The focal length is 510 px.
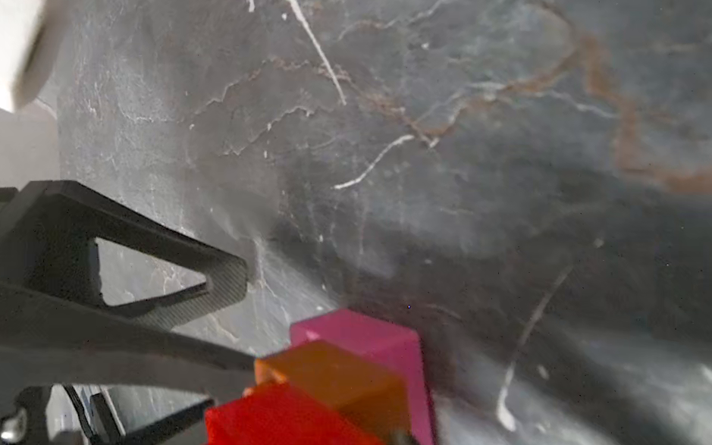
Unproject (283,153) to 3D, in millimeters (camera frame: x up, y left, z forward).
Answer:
(22, 25, 168)

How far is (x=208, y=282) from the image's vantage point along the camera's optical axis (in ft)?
0.617

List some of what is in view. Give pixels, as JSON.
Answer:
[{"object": "orange brick", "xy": [330, 378]}]

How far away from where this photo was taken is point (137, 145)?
27.3 cm

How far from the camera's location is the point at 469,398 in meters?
0.131

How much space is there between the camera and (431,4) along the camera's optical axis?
11.7 centimetres

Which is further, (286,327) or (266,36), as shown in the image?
(286,327)

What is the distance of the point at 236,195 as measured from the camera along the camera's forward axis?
0.197 m

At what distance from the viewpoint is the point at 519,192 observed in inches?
4.40

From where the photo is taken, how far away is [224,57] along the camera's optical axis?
18.7 cm

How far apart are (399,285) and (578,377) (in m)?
0.044

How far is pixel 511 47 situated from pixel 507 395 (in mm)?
68

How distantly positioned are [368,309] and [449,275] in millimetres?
31

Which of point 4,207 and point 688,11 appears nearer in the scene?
point 688,11

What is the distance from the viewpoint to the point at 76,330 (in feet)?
0.378

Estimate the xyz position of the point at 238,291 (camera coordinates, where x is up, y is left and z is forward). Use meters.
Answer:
(-0.024, 0.046, 0.192)

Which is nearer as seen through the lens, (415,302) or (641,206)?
(641,206)

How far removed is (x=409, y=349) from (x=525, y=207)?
45mm
